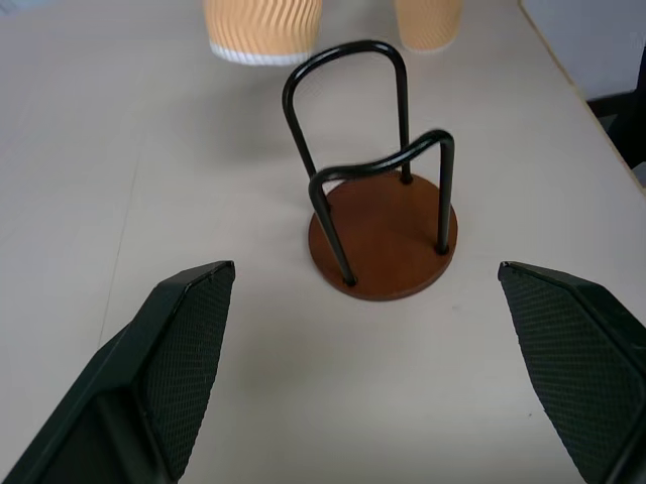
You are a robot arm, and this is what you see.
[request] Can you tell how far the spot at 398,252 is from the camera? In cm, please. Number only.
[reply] 24.7
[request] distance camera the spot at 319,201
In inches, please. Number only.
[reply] 6.6
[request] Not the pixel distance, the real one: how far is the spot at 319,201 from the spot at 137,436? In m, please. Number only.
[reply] 0.120
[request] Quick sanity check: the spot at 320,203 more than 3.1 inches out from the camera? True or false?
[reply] true
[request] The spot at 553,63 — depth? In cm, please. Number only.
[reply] 31.3
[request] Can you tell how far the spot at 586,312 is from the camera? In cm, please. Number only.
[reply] 7.0
